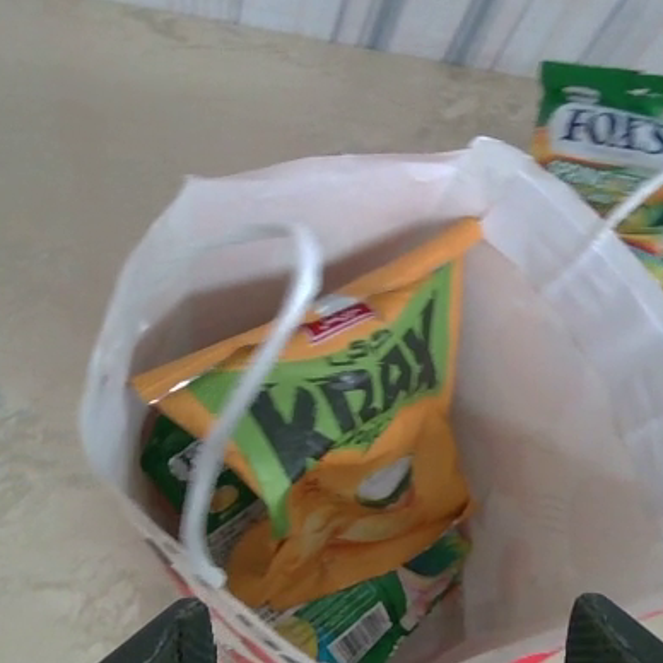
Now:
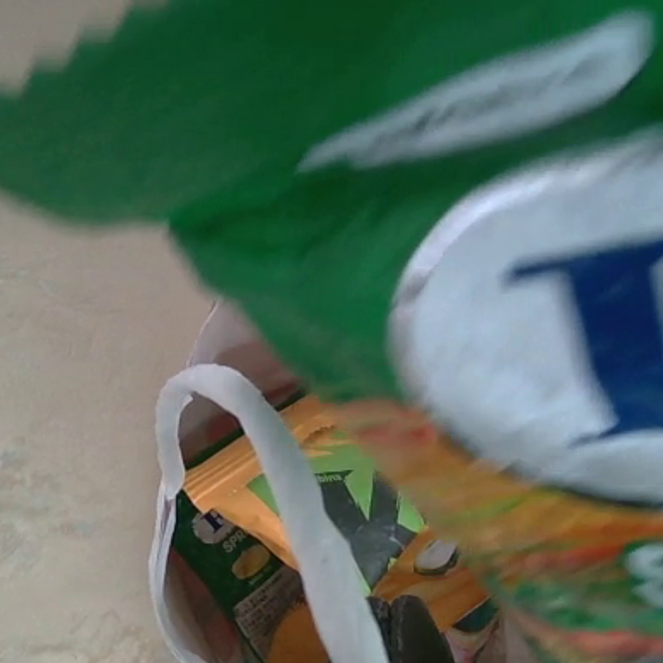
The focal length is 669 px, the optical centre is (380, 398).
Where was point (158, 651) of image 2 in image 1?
[150, 594]
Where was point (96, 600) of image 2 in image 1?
[96, 545]
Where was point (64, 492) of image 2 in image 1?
[71, 448]
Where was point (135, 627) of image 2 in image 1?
[131, 571]
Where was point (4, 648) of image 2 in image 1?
[10, 582]
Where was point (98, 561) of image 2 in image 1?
[99, 510]
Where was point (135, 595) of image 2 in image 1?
[132, 542]
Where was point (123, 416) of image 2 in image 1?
hidden
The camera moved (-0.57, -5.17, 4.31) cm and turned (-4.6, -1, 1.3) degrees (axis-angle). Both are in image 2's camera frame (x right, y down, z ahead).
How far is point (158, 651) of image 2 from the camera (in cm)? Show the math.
Same point in image 1: (150, 594)
Lens distortion: small
Without the rotation = (150, 594) rotated by (4.6, 1, -1.3) degrees = (171, 541)
Parallax in y = 541 - 651 = -110 px
Pixels from centre = 541 - 398 = 143 px
Depth = (focal length × move down - pixels from centre × move ahead) / parallax = (669 × (-5.17) - 143 × 4.31) / (-110) = (-3458.73 - 616.33) / (-110) = -4075.06 / (-110) = 37.0 cm
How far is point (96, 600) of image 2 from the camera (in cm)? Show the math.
Same point in image 1: (96, 545)
Lens distortion: small
Without the rotation = (96, 545) rotated by (4.6, 1, -1.3) degrees = (116, 495)
Parallax in y = 495 - 600 = -105 px
Pixels from centre = 495 - 398 = 97 px
Depth = (focal length × move down - pixels from centre × move ahead) / parallax = (669 × (-5.17) - 97 × 4.31) / (-105) = (-3458.73 - 418.07) / (-105) = -3876.8 / (-105) = 36.9 cm
